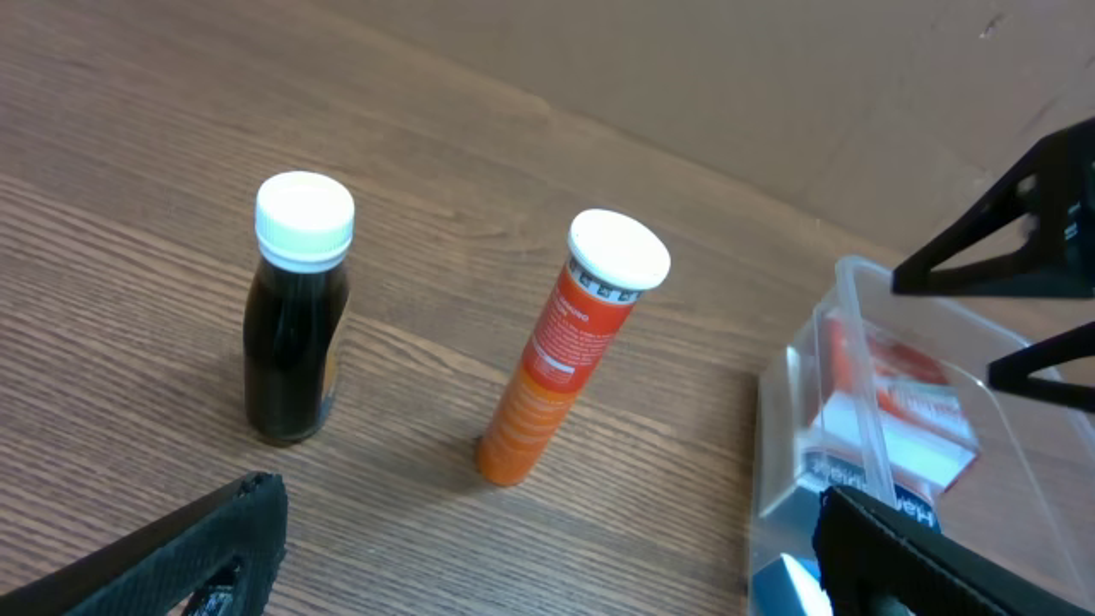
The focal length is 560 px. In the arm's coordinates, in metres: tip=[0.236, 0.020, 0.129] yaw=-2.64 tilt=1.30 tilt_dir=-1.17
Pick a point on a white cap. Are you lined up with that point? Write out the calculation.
White cap: at (301, 202)
Where the gripper would land if it went straight down: below the image
Gap right in the image ≈ -0.071 m
Gap up in the image ≈ 0.104 m
Image right, in the arm's axes = (cos(yaw), sin(yaw)) = (cos(-2.64), sin(-2.64)) = (-0.877, -0.481)
Image up, in the arm's axes = (-sin(yaw), cos(yaw)) = (0.481, -0.877)
Move = gap right × image right + gap up × image up = -0.071 × (-0.877, -0.481) + 0.104 × (0.481, -0.877) = (0.112, -0.057) m
Goal = tip + move = (0.236, 0.020) + (0.112, -0.057) = (0.348, -0.037) m
Length of the move = √(0.112² + (-0.057)²) = 0.126 m
Lined up (within 0.02 m)? 0.126 ≥ 0.02, so no
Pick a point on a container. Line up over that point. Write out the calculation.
Container: at (998, 490)
Where the gripper would land if it went straight down: below the image
Gap right in the image ≈ 0.377 m
Gap up in the image ≈ 0.146 m
Image right, in the arm's axes = (cos(yaw), sin(yaw)) = (cos(-2.64), sin(-2.64)) = (-0.877, -0.481)
Image up, in the arm's axes = (-sin(yaw), cos(yaw)) = (0.481, -0.877)
Move = gap right × image right + gap up × image up = 0.377 × (-0.877, -0.481) + 0.146 × (0.481, -0.877) = (-0.260, -0.309) m
Goal = tip + move = (0.236, 0.020) + (-0.260, -0.309) = (-0.024, -0.289) m
Length of the move = √((-0.260)² + (-0.309)²) = 0.404 m
Lined up already (within 0.02 m)? 0.404 ≥ 0.02, so no
